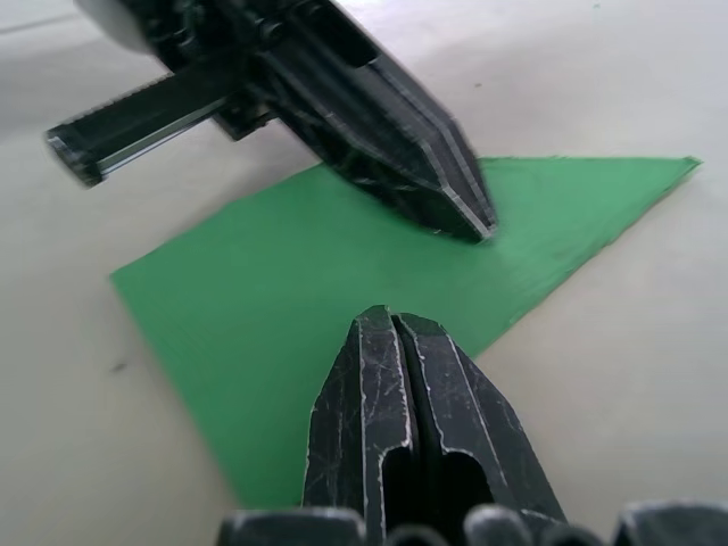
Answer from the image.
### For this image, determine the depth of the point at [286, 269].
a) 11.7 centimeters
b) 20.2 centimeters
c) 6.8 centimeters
a) 11.7 centimeters

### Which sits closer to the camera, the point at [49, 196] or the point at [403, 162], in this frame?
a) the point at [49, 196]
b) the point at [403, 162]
b) the point at [403, 162]

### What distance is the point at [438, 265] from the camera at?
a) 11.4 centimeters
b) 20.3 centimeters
a) 11.4 centimeters

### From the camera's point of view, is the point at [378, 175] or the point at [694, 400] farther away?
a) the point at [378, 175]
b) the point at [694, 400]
a) the point at [378, 175]

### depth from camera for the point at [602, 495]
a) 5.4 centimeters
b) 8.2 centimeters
b) 8.2 centimeters

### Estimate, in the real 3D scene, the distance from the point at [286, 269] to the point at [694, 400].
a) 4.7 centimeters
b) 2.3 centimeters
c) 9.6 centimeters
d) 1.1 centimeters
c) 9.6 centimeters

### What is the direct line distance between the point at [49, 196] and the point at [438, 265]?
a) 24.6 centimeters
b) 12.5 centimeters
b) 12.5 centimeters

